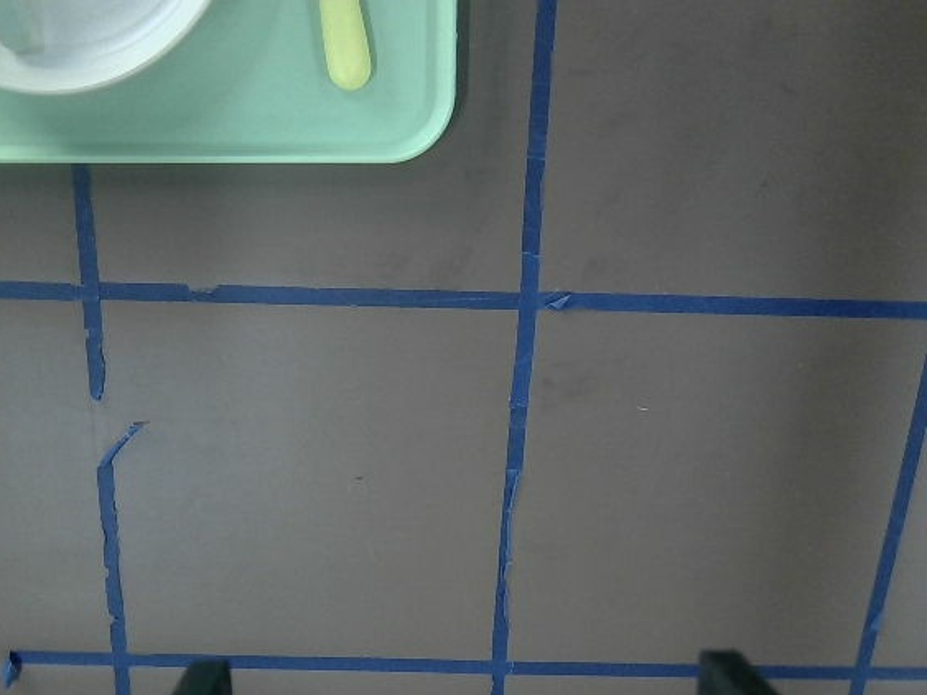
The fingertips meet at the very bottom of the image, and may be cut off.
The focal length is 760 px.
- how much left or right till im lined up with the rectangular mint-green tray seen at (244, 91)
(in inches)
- left by 3.8 in
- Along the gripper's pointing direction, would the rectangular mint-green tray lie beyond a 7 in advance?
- yes
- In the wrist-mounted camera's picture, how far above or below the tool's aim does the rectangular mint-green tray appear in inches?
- up by 7.5 in
